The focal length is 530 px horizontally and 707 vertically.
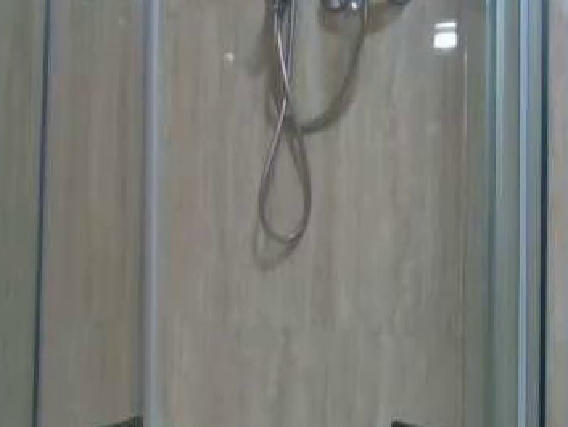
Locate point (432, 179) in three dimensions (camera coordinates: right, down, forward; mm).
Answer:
(296, -49, 1090)

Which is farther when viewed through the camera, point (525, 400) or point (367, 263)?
point (367, 263)

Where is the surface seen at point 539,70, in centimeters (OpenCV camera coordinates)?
(33.0, -13.8, 71.7)

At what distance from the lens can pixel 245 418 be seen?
3.655 ft

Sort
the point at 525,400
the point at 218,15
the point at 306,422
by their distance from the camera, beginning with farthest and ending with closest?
the point at 218,15
the point at 306,422
the point at 525,400

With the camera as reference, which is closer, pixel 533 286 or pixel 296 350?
pixel 533 286

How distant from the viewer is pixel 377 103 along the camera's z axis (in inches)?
44.66

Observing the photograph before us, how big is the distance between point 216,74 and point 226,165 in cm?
16.2

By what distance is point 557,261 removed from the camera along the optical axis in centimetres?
102.8

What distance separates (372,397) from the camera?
41.95 inches

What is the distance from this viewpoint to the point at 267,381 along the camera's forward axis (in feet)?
3.650

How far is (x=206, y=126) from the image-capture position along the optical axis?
3.958 ft

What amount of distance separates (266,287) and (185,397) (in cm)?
26.1

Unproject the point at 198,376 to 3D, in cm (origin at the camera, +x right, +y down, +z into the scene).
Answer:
(-19.3, 27.3, 114.3)

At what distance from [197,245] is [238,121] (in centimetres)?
23.0

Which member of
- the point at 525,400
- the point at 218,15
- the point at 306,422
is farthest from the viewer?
the point at 218,15

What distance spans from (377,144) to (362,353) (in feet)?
1.077

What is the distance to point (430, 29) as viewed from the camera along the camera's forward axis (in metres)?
1.131

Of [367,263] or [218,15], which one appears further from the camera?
[218,15]

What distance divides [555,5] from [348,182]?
0.474 m

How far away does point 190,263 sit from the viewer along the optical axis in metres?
1.174

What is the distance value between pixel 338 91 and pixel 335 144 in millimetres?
88

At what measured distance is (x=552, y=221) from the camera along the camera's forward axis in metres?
1.040
